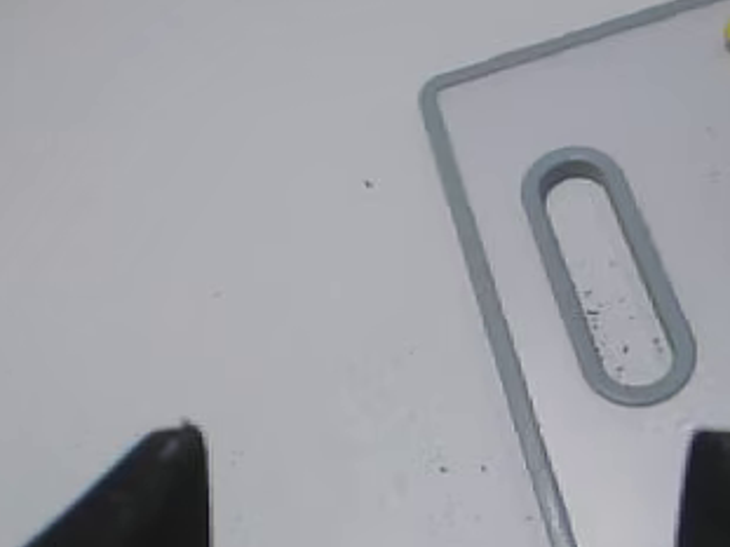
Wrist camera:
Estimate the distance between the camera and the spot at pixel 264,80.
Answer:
around 51.3 cm
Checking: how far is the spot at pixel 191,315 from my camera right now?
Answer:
around 46.0 cm
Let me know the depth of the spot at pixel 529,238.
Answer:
around 43.2 cm
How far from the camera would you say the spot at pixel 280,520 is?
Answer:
around 40.8 cm
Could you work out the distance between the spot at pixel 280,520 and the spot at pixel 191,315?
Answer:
around 9.5 cm
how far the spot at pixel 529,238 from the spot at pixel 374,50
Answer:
around 12.8 cm
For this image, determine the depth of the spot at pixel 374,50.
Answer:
around 50.7 cm
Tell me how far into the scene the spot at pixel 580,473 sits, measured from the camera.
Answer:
around 38.3 cm
